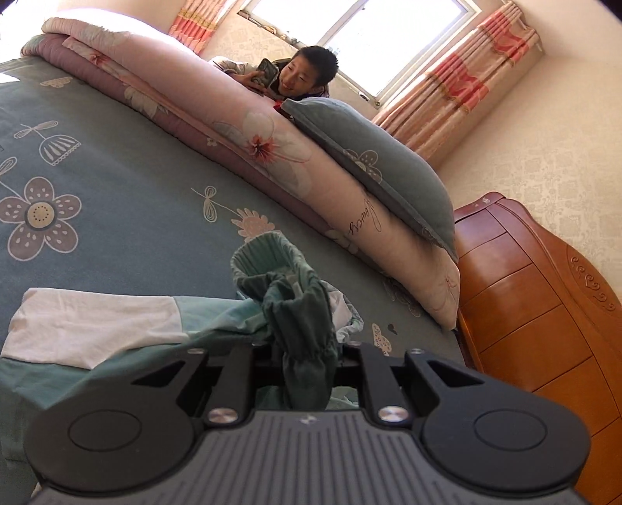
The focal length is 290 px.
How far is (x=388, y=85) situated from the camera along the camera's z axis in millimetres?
1978

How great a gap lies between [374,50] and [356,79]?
30.9 cm

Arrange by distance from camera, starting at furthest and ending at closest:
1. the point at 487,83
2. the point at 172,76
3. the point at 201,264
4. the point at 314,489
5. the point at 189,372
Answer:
1. the point at 487,83
2. the point at 172,76
3. the point at 201,264
4. the point at 189,372
5. the point at 314,489

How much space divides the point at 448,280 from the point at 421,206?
1.027 ft

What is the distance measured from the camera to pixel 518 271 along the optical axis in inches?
39.72

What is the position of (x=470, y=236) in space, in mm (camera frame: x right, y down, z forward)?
(847, -140, 1345)

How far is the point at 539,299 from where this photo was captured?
0.861 metres

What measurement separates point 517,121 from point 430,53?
0.867 meters

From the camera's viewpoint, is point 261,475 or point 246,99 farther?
point 246,99

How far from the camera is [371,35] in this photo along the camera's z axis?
1729 millimetres

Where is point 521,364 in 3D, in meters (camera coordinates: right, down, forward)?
(0.743, 0.353, 0.762)

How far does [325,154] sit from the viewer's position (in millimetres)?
783

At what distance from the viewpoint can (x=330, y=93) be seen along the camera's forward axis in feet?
6.398

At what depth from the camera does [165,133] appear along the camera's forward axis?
66.8 cm

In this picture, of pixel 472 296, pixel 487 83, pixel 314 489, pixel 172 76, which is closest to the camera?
pixel 314 489

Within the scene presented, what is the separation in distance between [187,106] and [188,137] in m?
0.088

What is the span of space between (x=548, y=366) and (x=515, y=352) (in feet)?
0.494

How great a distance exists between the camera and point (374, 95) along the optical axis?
6.758ft

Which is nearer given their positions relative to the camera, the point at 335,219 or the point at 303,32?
the point at 335,219

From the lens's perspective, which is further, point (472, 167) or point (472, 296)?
point (472, 167)

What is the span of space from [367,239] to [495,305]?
0.669 metres

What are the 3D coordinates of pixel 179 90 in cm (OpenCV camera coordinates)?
(-33.3, -44.8, 60.1)

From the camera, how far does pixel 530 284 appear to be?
929 mm
